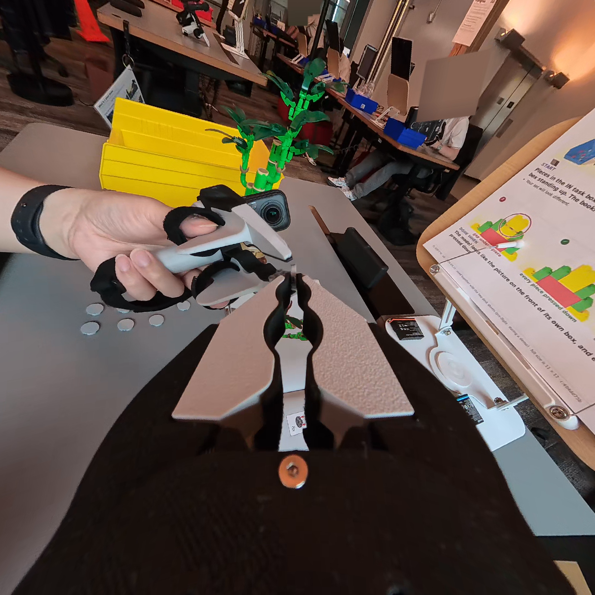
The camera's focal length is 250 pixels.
Straight-line distance, the point at x=498, y=260 to the point at x=413, y=334?
(A) 11.4 cm
(B) 17.6 cm
(C) 27.3 cm
(B) 17.6 cm
Straight-line distance, the point at x=403, y=216 to the point at x=322, y=158?
(A) 174.7 cm
(B) 258.2 cm
(A) 174.7 cm
Straight-line distance, the point at x=469, y=379 to the point at x=228, y=41?
(A) 257.4 cm
(B) 152.9 cm
(A) 257.4 cm
From where this photo was taken, how far away is the point at x=413, y=334?
(A) 427.7 cm
(B) 199.6 cm
(C) 43.4 cm
(D) 93.1 cm
(C) 43.4 cm
In this picture, how far from the camera is the point at x=403, y=216?
(A) 52.6 cm
(B) 226.2 cm
(C) 109.1 cm
(B) 226.2 cm
